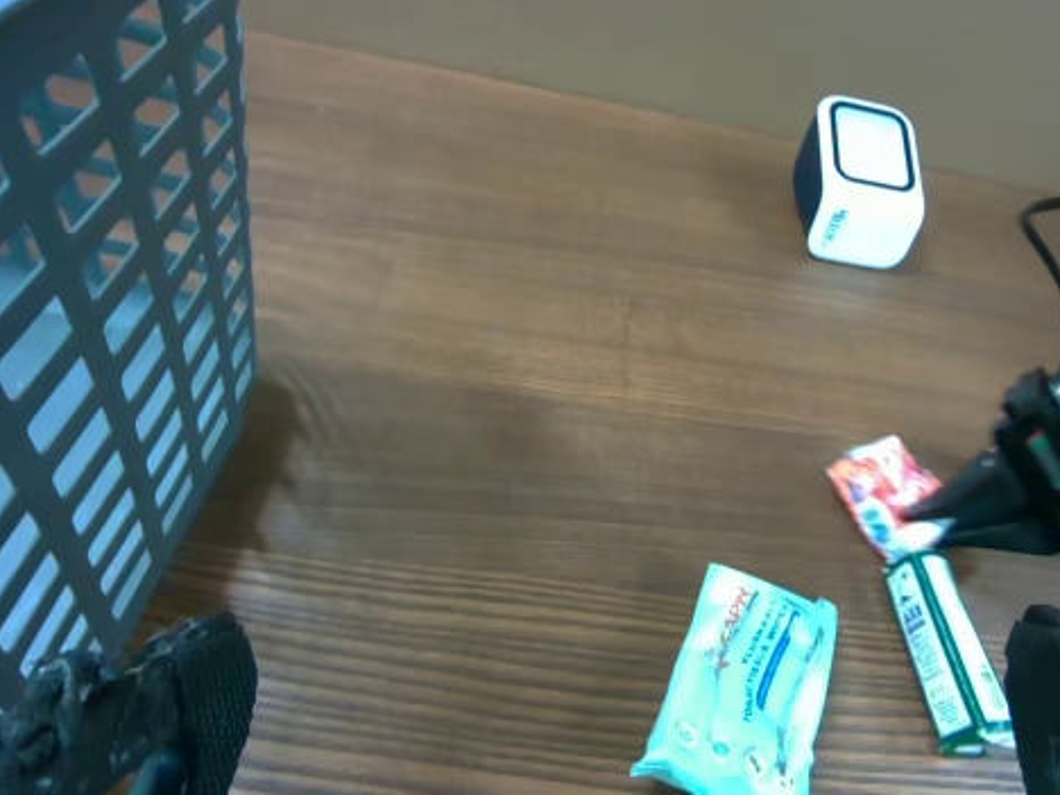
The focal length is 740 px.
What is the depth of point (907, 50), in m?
0.672
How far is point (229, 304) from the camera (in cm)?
30.6
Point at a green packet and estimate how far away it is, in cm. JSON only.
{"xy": [956, 673], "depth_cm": 35.6}
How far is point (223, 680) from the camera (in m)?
0.086
